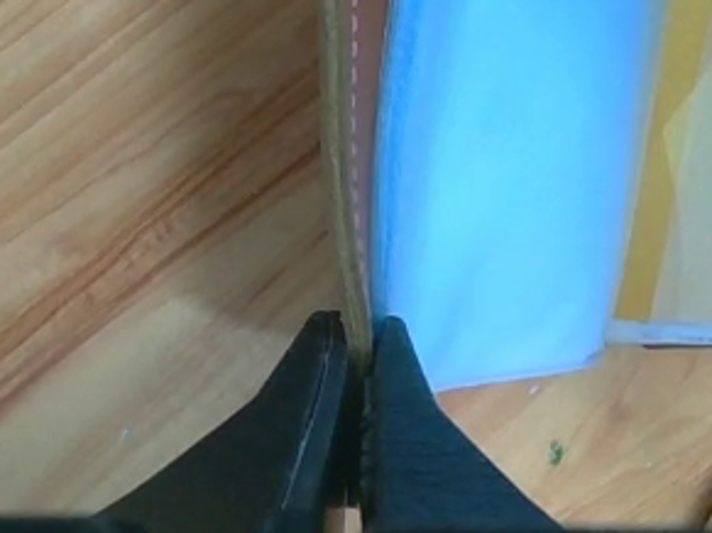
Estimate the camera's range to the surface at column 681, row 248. Roughly 0.182 meters.
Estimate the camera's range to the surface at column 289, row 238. Roughly 0.166 meters.
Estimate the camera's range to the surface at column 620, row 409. Roughly 0.216 meters.
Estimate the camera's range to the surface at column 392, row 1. Roughly 0.128 meters.
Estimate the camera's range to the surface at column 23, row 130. Roughly 0.142 meters.
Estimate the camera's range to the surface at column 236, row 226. Roughly 0.161 meters.
